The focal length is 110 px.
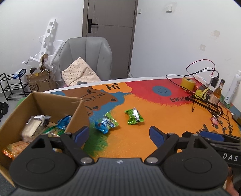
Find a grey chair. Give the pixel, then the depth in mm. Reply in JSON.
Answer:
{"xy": [86, 59], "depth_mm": 948}

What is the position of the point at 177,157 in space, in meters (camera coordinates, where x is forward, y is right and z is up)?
(0.057, 0.036, -0.035)

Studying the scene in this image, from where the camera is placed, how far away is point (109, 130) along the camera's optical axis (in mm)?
290

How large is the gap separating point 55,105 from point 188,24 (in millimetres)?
1192

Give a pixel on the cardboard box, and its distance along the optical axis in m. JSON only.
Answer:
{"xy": [50, 102], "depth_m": 0.234}

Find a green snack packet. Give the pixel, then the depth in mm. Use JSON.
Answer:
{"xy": [134, 116], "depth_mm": 306}

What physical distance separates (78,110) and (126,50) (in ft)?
6.417

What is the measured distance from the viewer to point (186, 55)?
2.858 ft

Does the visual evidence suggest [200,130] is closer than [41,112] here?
No

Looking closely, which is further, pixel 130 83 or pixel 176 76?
pixel 176 76

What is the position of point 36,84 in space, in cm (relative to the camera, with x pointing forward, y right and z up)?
(134.4, -123.7, 24.2)

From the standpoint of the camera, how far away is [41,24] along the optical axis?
1092mm

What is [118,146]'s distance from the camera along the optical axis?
251 millimetres

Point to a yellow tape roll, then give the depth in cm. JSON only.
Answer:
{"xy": [188, 83], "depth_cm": 49.8}

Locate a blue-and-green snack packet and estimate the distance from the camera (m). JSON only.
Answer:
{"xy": [106, 123], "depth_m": 0.277}

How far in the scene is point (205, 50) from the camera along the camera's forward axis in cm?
65.6

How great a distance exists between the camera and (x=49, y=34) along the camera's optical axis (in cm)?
118.3

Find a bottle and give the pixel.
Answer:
(216, 93)

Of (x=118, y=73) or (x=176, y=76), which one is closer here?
(x=176, y=76)

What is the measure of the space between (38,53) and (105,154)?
1.777 m

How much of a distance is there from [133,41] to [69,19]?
117.3 cm

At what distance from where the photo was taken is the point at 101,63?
36.90 inches

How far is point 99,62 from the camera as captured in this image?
37.39 inches
